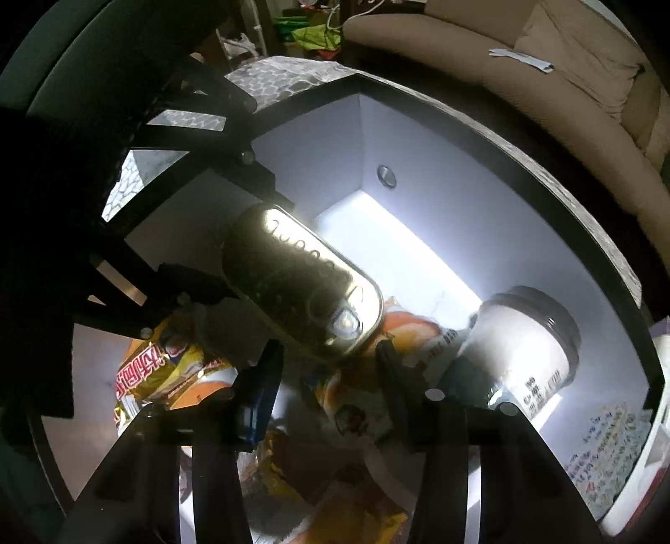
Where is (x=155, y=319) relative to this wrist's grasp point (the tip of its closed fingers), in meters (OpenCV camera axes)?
(-0.101, -0.012, -0.006)

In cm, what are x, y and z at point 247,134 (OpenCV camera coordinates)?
(-5.1, -8.9, 13.7)

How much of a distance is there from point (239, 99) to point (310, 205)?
120 millimetres

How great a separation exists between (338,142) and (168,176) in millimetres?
131

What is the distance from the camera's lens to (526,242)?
112mm

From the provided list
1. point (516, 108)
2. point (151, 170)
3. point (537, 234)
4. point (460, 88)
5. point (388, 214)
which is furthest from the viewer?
point (460, 88)

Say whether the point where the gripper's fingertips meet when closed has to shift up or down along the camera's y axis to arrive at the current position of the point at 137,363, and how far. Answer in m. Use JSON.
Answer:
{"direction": "down", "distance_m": 0.026}

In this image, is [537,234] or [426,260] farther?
[426,260]

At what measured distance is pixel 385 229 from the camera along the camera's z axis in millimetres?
221

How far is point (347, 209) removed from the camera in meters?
0.23

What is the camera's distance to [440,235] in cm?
18.3

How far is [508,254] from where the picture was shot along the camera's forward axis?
13.1cm

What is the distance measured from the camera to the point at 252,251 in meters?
0.15

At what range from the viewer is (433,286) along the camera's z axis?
195 mm

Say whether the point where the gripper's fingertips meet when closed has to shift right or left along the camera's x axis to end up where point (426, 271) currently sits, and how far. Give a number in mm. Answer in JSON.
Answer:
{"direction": "right", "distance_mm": 78}

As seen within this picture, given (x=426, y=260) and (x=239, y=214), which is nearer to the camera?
(x=239, y=214)

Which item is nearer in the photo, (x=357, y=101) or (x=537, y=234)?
(x=537, y=234)

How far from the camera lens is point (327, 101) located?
0.15 metres

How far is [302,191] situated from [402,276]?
0.11 meters

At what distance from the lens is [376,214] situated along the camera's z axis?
0.748 ft

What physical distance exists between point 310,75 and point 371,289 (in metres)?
0.45

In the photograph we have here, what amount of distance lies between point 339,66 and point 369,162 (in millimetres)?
362

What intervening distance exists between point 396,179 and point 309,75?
1.192ft

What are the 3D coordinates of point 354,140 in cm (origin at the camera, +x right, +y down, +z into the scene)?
(2.1, -11.5, 19.5)

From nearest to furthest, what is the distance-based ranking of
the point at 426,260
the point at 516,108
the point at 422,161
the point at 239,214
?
the point at 422,161 < the point at 239,214 < the point at 426,260 < the point at 516,108

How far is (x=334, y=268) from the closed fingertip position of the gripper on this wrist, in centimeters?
4.4

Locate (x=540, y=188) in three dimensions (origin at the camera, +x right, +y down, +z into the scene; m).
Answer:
(0.111, -0.047, 0.095)
